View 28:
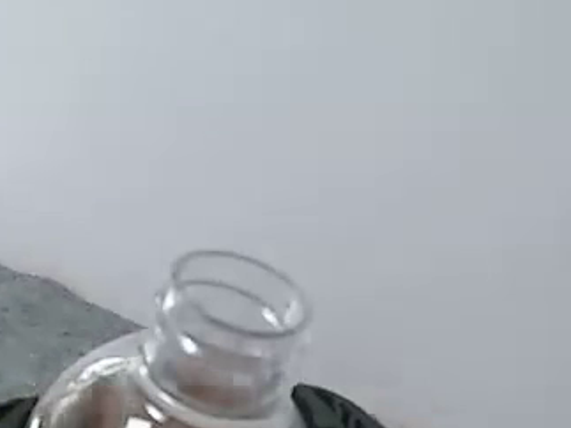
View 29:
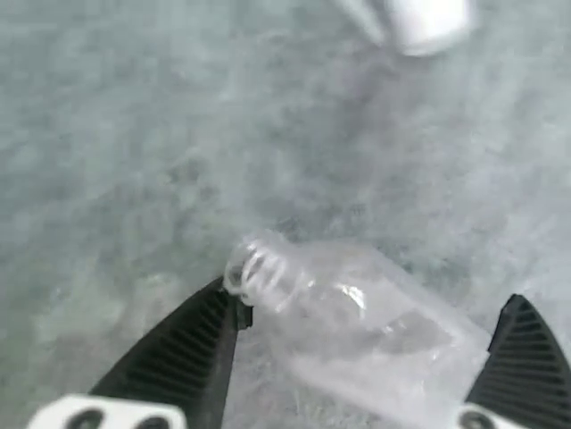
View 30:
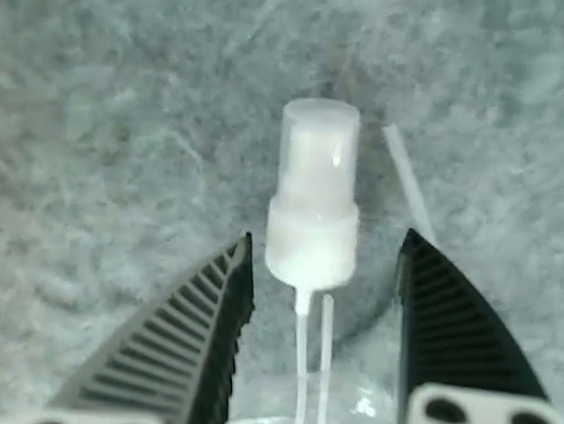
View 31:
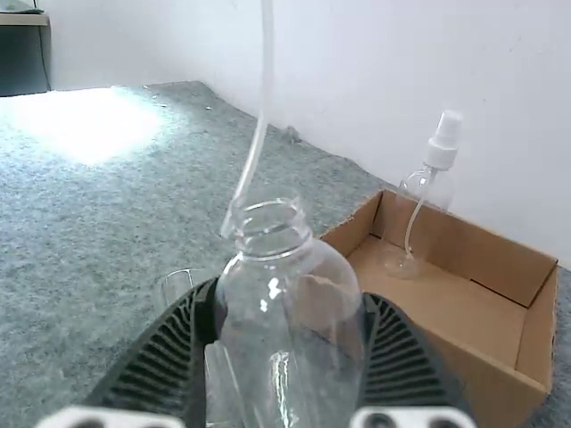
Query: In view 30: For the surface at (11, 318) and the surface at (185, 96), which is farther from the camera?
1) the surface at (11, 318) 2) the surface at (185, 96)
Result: 1) the surface at (11, 318)
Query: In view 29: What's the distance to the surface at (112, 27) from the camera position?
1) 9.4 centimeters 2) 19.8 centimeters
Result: 1) 9.4 centimeters
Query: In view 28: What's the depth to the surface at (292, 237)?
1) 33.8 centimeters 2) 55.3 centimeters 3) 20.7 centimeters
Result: 2) 55.3 centimeters
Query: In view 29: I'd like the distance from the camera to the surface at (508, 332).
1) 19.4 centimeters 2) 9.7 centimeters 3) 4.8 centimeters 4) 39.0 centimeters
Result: 2) 9.7 centimeters
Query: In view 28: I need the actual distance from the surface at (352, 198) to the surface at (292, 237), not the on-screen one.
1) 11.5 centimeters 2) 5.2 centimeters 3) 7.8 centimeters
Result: 2) 5.2 centimeters
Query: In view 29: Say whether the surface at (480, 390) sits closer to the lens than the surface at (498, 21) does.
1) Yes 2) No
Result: 1) Yes
